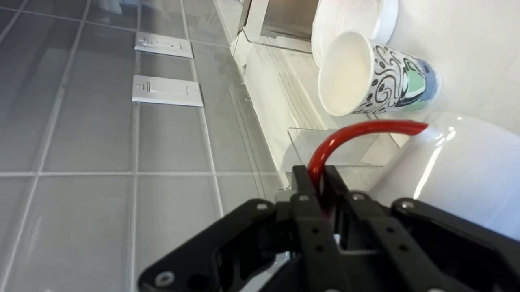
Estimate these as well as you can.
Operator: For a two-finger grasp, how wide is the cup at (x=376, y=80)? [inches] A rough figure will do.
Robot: I'd put it at 3 in.
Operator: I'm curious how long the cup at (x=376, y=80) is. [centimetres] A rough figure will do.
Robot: It comes to about 12 cm.
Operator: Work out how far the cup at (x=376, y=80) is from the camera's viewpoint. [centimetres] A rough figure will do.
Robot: The cup at (x=376, y=80) sits about 28 cm away.
